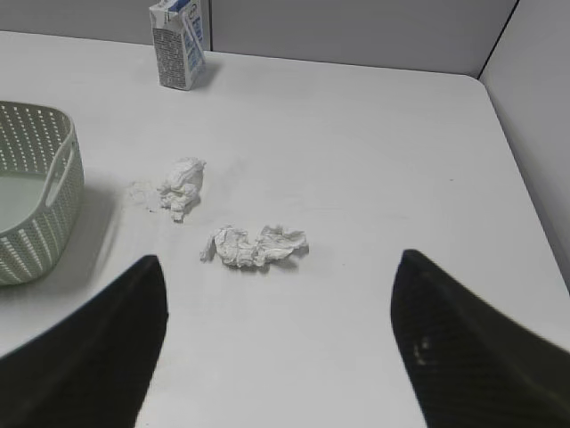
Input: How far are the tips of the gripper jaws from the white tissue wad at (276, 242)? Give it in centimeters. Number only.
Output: 29.4
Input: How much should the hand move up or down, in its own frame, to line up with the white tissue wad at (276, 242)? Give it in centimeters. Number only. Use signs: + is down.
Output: 13.7
